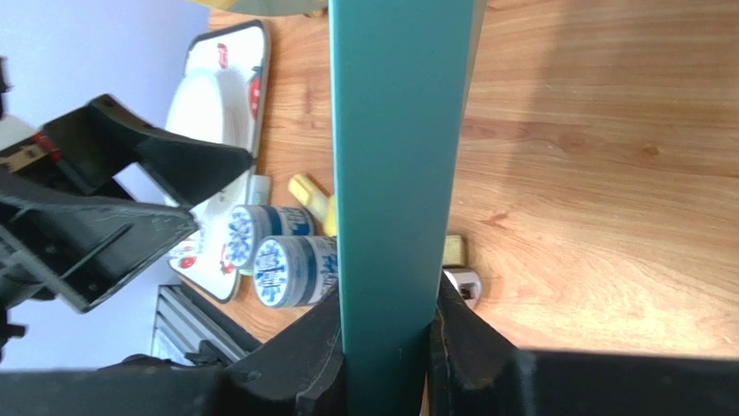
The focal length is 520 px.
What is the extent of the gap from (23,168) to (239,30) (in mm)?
436

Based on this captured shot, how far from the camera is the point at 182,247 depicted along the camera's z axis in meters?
0.746

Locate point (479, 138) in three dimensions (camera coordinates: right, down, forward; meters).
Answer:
(0.081, -0.051, 0.375)

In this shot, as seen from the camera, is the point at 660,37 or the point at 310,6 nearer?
the point at 660,37

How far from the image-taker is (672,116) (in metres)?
0.273

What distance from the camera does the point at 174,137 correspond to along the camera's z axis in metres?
0.365

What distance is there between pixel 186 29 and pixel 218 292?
1.422ft

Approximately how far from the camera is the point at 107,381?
0.111 feet

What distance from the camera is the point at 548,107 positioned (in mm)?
332

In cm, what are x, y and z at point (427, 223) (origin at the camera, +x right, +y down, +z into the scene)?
(0.9, 0.2, 8.1)

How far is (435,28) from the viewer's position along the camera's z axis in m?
0.064

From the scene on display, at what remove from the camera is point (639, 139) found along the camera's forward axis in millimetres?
286

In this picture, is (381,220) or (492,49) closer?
(381,220)

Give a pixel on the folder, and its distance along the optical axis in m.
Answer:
(398,107), 0.069 m

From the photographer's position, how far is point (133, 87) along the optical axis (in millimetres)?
806

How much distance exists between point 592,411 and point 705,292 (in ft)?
0.899

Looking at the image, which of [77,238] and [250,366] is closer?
[250,366]

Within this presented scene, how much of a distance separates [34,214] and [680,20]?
1.188 feet
